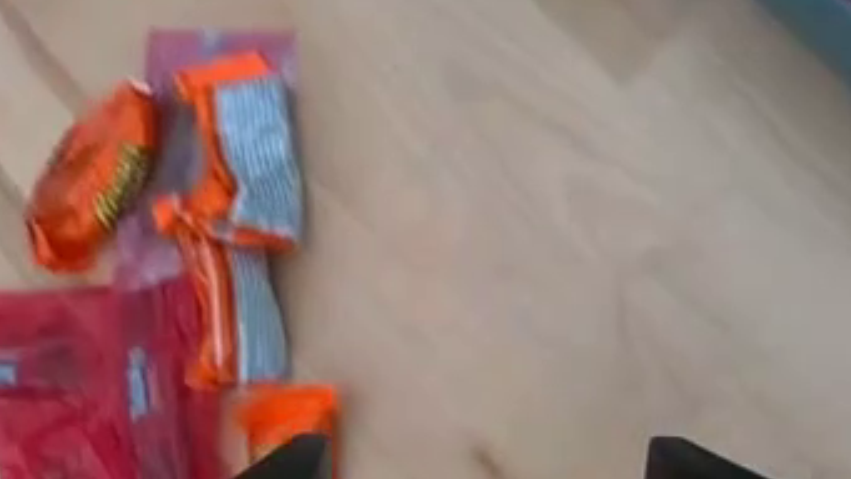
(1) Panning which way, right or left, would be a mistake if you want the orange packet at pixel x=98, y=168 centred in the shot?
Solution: right
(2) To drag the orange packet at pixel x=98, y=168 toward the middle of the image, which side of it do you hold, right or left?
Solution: right
